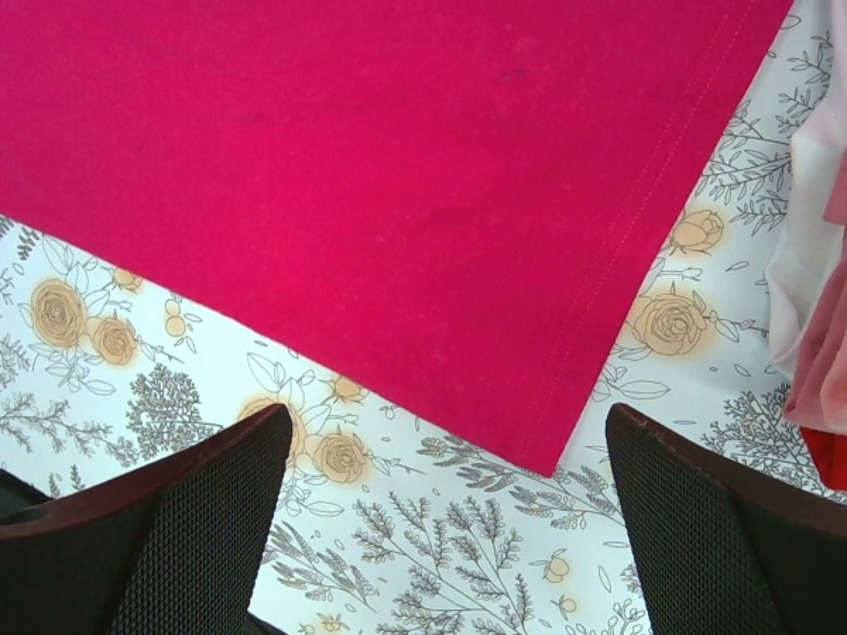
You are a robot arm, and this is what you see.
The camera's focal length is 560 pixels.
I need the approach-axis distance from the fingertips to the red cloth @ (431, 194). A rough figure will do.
Looks like 13 cm.
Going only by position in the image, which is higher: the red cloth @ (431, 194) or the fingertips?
The red cloth @ (431, 194) is higher in the image.
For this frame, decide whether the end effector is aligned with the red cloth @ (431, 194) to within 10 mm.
no
